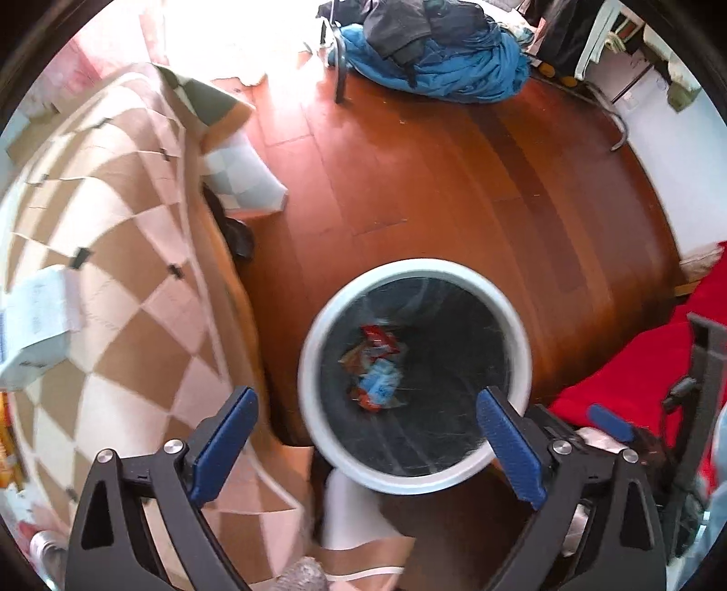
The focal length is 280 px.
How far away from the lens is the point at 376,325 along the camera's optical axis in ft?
1.646

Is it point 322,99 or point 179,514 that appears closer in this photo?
point 179,514

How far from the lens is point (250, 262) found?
538 mm

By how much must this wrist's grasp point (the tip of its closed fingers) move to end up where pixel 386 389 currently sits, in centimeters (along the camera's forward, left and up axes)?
(35.5, -3.9, -11.1)

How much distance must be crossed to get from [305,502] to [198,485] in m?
0.193

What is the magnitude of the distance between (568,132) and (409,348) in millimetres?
1135

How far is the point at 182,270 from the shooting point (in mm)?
174

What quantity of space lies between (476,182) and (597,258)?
490 millimetres

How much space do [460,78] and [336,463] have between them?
87.5 centimetres

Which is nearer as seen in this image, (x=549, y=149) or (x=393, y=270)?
(x=393, y=270)

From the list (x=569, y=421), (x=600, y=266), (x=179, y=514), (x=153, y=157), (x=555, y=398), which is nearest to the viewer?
(x=179, y=514)

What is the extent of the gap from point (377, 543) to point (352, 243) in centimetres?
52.4

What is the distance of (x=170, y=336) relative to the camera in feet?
0.445

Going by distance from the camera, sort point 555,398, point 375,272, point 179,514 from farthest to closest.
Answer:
point 555,398 > point 375,272 > point 179,514

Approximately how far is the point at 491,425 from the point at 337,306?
0.640 feet

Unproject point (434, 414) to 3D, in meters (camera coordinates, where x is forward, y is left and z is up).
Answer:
(0.408, -0.108, -0.167)

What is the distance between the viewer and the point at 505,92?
0.601 metres

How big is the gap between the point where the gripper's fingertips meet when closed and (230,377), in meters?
0.132

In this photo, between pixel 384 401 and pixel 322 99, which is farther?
pixel 322 99

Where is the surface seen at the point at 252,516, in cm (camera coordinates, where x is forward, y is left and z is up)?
(13.4, 7.3, -13.6)

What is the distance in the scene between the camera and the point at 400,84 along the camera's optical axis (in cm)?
56.5

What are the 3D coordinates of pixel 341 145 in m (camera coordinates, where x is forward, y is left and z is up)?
(0.604, 0.058, 0.401)

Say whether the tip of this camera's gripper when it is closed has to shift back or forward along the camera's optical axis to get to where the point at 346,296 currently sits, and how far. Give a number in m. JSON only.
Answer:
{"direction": "forward", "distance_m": 0.138}

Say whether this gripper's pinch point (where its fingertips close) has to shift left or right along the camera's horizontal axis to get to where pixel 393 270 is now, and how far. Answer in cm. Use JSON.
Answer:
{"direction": "right", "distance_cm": 2.8}

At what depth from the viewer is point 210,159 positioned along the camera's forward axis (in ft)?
1.067

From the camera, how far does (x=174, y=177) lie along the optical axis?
0.627 feet

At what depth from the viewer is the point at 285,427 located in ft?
1.632
